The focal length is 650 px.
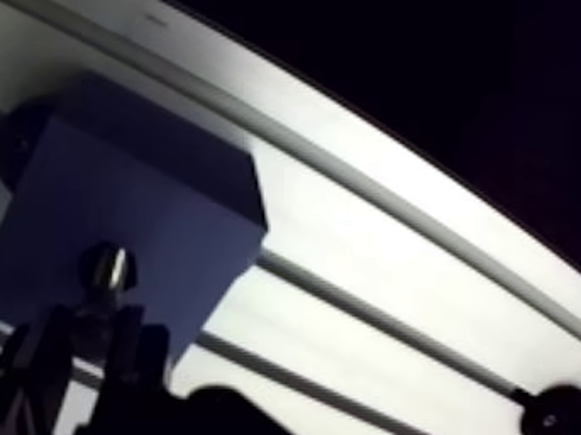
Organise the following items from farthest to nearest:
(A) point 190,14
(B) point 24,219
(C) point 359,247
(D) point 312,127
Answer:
(C) point 359,247, (D) point 312,127, (A) point 190,14, (B) point 24,219

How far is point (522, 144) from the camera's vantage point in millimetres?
276

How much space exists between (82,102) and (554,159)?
0.205 metres

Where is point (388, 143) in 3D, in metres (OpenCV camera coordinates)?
(0.041, -0.031, 0.269)

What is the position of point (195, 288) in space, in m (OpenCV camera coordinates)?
(-0.030, 0.023, 0.206)

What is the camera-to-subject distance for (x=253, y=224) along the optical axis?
19.9 centimetres

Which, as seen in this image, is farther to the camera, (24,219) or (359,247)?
(359,247)

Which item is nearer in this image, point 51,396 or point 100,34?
point 51,396

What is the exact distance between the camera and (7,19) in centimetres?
22.8

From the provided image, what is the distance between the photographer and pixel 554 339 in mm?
323

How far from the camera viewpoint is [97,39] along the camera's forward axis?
243mm

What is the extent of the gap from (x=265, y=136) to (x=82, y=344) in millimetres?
128

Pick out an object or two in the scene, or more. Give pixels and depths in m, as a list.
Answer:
- small black fitting [578, 427]: 0.331 m

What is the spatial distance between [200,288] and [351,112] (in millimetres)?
101

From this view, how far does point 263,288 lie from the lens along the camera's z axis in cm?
28.9

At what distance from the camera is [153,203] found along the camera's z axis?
192mm

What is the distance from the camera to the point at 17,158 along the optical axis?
238mm

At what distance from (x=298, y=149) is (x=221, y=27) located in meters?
0.061
